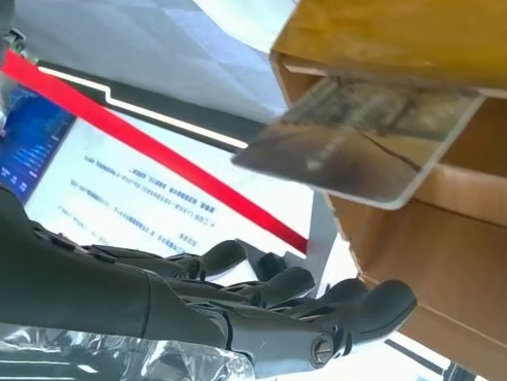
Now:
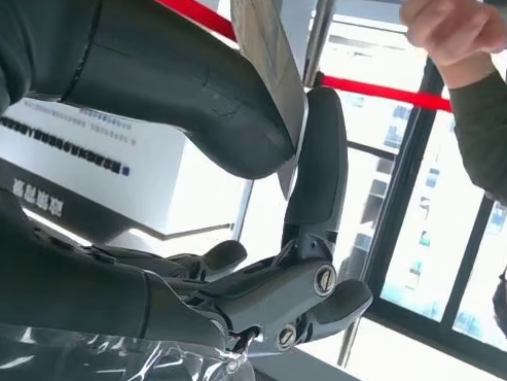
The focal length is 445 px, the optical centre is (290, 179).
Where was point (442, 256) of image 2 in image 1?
out of view
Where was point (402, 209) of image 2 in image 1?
out of view
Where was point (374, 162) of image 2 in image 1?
[419, 371]
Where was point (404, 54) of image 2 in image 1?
hidden
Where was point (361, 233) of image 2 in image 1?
out of view
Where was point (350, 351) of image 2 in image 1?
out of view
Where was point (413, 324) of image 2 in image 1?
out of view
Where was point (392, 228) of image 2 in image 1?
out of view
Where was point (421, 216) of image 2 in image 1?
out of view
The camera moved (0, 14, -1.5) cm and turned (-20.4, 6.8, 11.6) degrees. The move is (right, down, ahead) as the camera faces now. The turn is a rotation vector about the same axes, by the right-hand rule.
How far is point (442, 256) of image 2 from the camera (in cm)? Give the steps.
Match in image 1: out of view, so can't triangulate
Depth: about 312.5 cm
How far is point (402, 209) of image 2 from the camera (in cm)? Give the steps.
Match in image 1: out of view, so can't triangulate
Depth: about 319.5 cm
